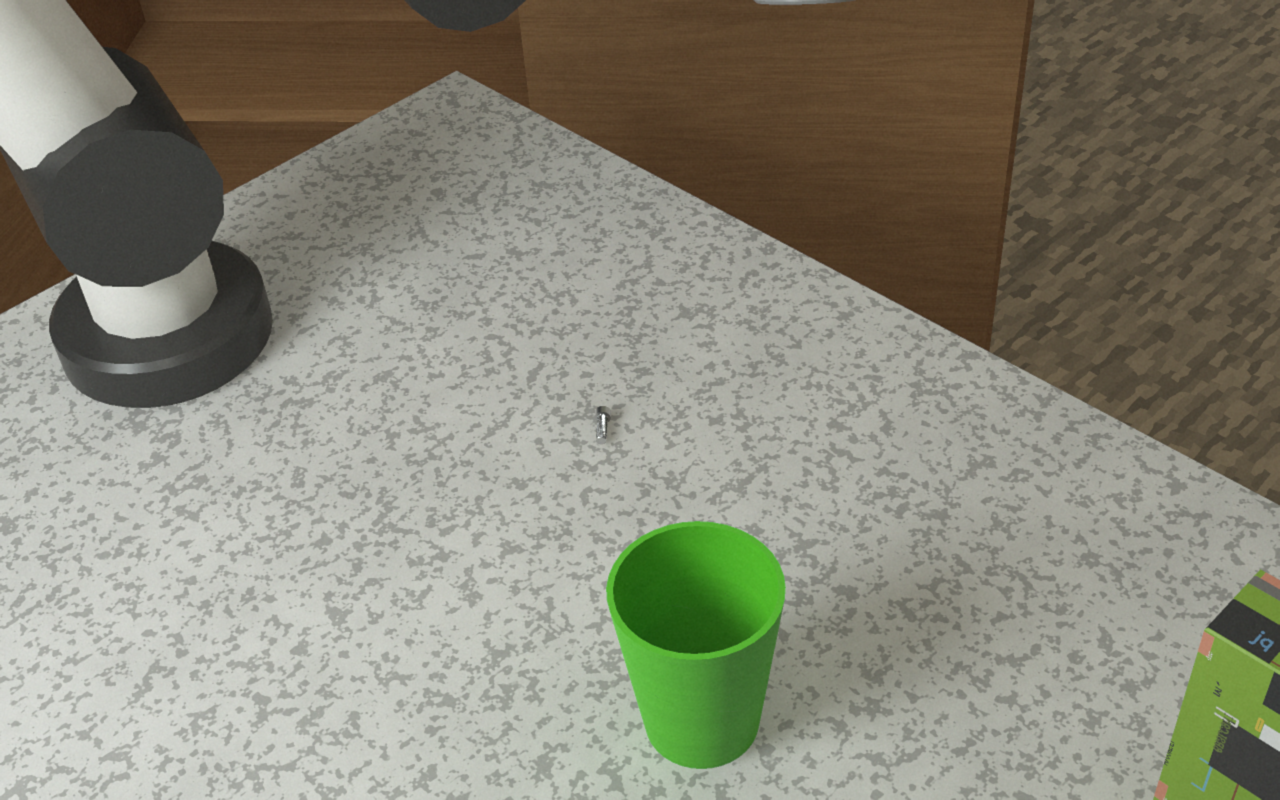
Measured from the camera, the closer of the bolt at x=602, y=423 and the cup at x=698, y=613 is the cup.
The distance from the camera to pixel x=1259, y=696 is 56 cm.
Between pixel x=866, y=521 and the bolt at x=602, y=423, the distance is 16 cm.
From the viewpoint of this photo, pixel x=750, y=673 is 67 cm away.
The camera is separated from pixel x=478, y=139 by 112 cm.
